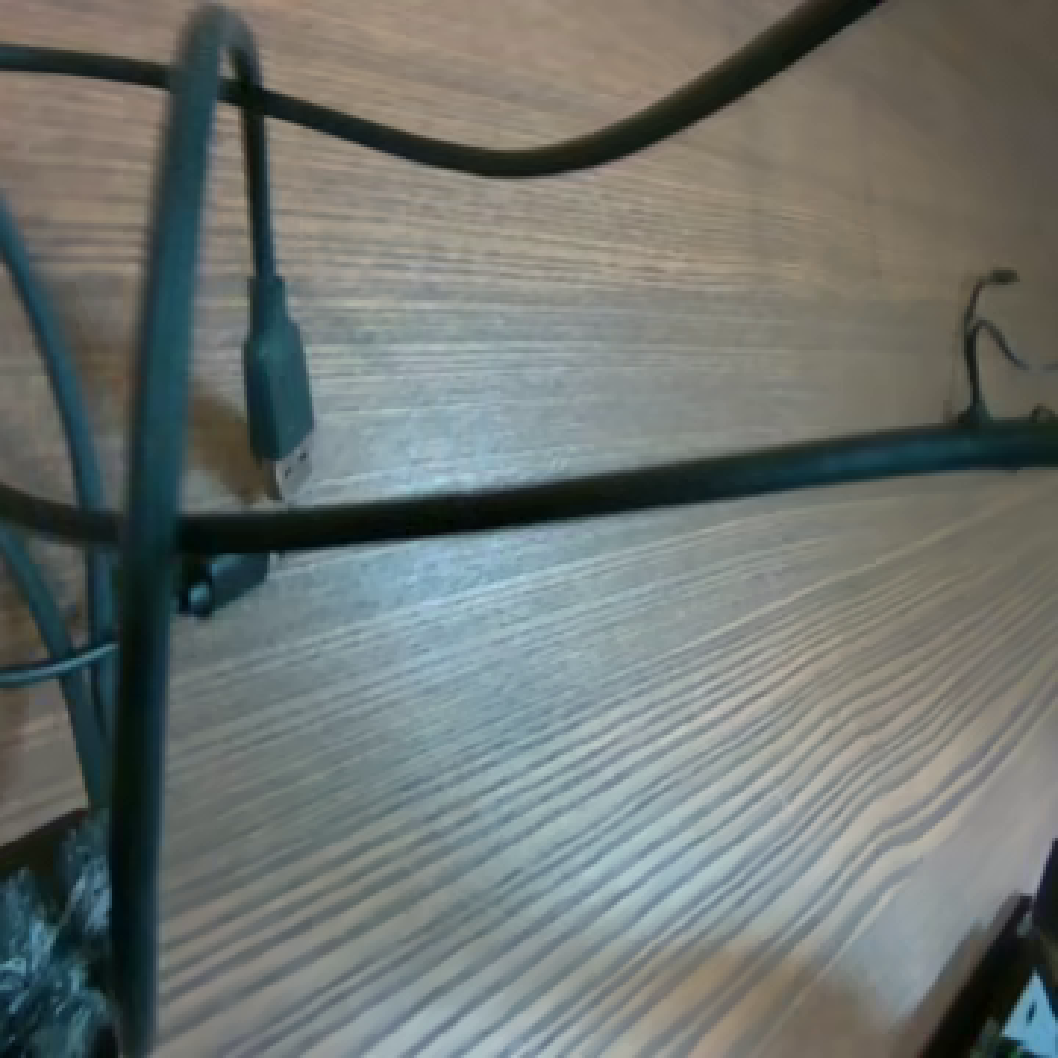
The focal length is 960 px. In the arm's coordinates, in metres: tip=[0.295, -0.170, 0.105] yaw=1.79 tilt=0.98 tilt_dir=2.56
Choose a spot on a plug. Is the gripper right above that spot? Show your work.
Plug: pixel (277, 383)
Going straight down, the gripper lands at: (112, 775)
Offset right in the picture: about 0.023 m
Offset up in the picture: about 0.079 m
Picture right, in the arm's axes = (cos(yaw), sin(yaw)) = (cos(1.79), sin(1.79)) = (-0.217, 0.976)
Picture up, in the arm's axes = (-sin(yaw), cos(yaw)) = (-0.976, -0.217)
Move = offset right * picture right + offset up * picture up = 0.023 * (-0.217, 0.976) + 0.079 * (-0.976, -0.217) = (-0.082, 0.005) m
New position = tip + move = (0.295, -0.170) + (-0.082, 0.005) = (0.213, -0.165) m
Distance to move = sqrt((-0.082)^2 + 0.005^2) = 0.082 m
Lined up (within 0.02 m)? 0.082 >= 0.02, so no
